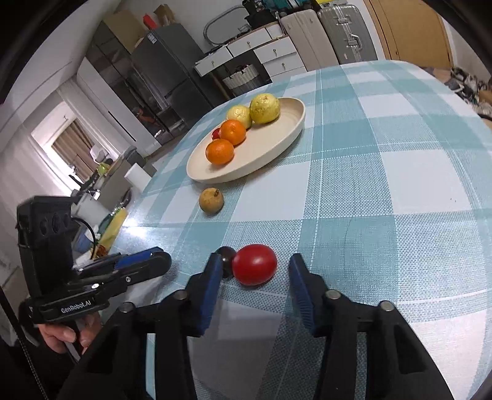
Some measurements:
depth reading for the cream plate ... 0.18m.
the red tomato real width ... 0.03m.
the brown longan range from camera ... 0.19m.
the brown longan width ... 0.03m.
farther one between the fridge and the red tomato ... The fridge.
